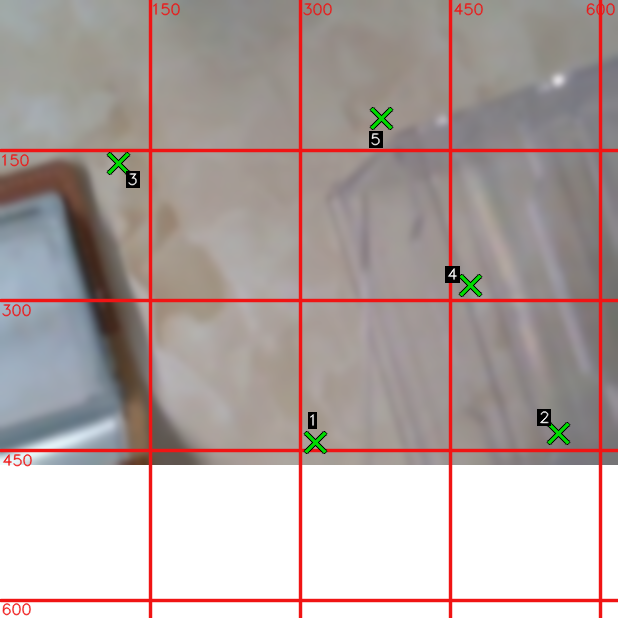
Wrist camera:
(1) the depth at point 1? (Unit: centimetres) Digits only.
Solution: 21.8
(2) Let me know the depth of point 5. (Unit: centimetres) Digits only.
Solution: 23.7
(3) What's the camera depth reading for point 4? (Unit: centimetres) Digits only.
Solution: 22.5
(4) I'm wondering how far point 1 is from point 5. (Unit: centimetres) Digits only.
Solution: 10.8
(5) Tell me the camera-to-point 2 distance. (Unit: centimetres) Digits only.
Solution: 21.5
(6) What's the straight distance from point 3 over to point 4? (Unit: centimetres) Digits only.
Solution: 12.0
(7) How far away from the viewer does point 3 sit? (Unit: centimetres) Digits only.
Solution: 23.6
